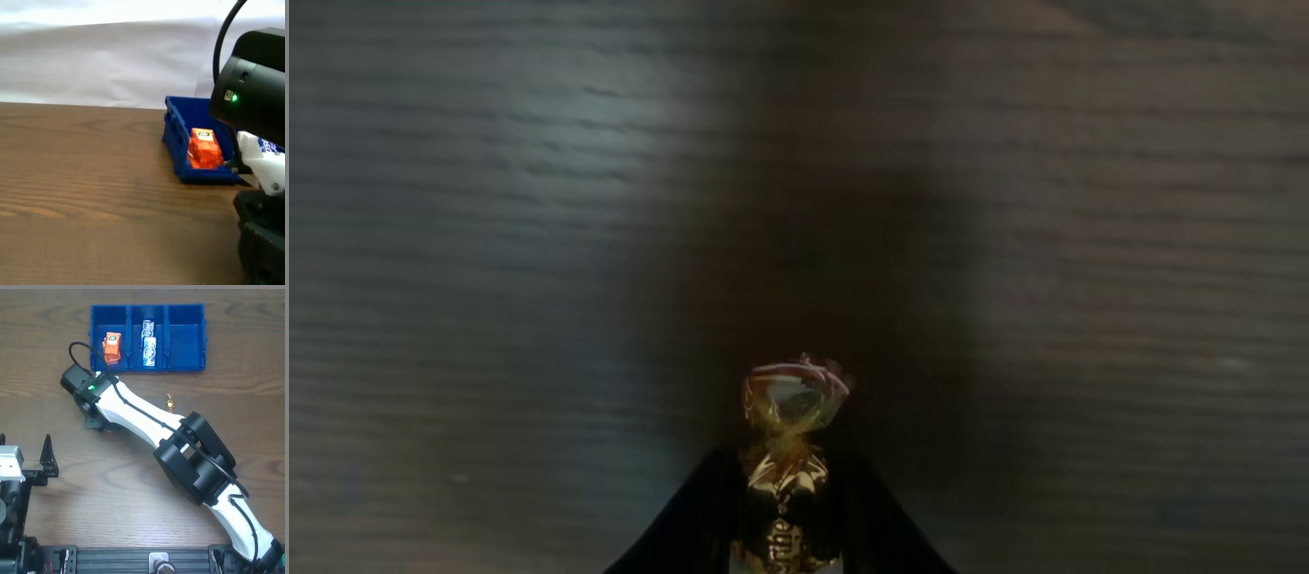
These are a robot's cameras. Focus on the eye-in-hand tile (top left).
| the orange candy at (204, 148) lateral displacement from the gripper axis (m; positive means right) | 0.127 |
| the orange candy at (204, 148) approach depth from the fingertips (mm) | 287 |
